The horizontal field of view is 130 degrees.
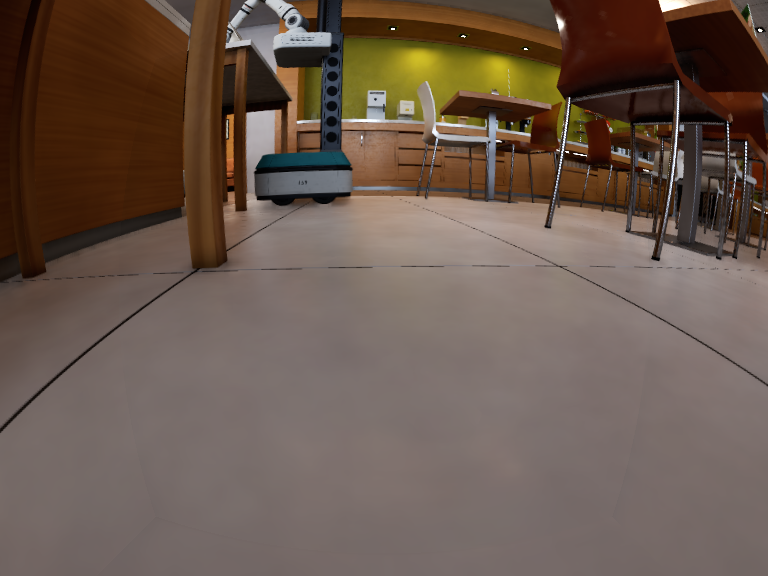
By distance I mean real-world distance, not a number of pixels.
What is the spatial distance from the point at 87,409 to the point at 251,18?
5341 mm

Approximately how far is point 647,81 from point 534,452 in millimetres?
941

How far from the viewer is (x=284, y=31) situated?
3272 millimetres

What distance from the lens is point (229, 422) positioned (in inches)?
6.01

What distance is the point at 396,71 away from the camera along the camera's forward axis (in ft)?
13.58

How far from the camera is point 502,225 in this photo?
0.94 metres

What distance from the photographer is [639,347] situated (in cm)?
22.3

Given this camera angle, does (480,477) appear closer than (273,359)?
Yes

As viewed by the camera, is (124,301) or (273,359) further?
(124,301)

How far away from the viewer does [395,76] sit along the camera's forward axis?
13.655ft

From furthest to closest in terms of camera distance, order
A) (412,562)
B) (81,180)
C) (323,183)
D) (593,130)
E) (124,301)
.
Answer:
(593,130), (323,183), (81,180), (124,301), (412,562)

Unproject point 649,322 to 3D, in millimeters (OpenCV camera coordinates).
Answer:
(271, 35, 269)

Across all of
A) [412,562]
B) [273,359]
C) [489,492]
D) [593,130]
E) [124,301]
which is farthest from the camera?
[593,130]

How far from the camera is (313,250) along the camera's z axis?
55.7cm

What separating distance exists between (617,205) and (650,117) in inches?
188.02

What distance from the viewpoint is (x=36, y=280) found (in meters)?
0.39

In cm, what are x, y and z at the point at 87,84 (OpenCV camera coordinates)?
(-81.7, -56.1, 55.0)

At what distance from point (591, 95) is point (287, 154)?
1359 millimetres

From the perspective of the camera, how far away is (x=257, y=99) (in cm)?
209.6

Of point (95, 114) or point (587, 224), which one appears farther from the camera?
point (587, 224)

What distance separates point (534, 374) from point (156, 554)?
22.2cm

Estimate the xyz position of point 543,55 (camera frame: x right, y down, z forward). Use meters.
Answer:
(2.476, -3.609, 3.969)

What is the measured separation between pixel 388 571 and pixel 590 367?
190mm
